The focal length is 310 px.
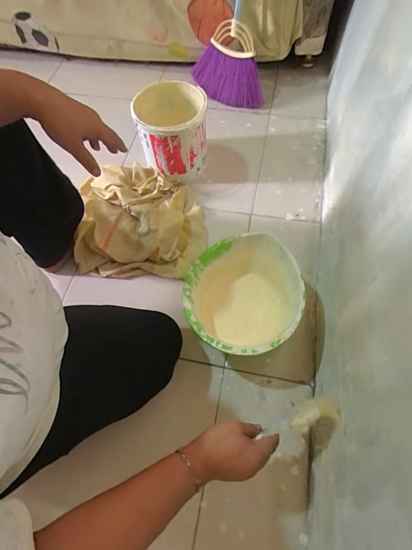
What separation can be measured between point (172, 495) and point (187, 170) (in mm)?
736

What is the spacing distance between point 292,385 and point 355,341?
20.8cm

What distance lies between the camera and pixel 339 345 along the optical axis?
1.786ft

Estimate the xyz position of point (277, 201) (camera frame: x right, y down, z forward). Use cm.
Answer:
(20.0, -20.4, 85.6)

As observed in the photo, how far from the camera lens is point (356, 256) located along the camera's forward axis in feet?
1.711

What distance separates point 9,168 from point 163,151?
37.0cm

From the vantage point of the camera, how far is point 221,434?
424mm

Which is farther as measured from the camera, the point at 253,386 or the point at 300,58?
the point at 300,58

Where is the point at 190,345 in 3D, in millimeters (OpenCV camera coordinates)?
(-34, 154, 668)

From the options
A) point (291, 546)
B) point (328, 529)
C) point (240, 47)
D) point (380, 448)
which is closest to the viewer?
point (380, 448)

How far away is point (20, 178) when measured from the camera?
749mm

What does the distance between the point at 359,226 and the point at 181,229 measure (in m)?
0.418

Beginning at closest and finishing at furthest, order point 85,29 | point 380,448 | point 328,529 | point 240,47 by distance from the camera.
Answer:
1. point 380,448
2. point 328,529
3. point 240,47
4. point 85,29

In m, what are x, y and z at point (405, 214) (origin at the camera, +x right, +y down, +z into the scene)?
(0.241, -0.073, 0.371)

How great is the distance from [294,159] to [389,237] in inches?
23.69

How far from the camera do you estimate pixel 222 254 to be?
0.649 metres

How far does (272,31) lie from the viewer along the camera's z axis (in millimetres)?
1009

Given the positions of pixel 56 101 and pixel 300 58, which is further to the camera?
pixel 300 58

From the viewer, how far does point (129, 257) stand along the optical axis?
755mm

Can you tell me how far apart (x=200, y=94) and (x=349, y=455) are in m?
0.847

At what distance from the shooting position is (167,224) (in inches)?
29.44

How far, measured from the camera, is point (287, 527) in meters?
0.517

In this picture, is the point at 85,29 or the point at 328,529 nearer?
the point at 328,529
